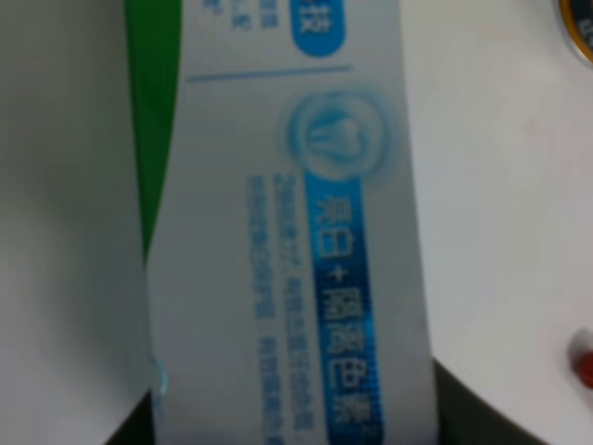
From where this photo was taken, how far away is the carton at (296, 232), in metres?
0.079 metres

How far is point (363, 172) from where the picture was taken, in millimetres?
79 millimetres

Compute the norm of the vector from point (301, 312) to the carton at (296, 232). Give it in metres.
0.011 metres

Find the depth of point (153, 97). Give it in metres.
0.078 metres

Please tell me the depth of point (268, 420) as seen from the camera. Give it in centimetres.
7.7 centimetres

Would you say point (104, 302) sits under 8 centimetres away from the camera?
nope

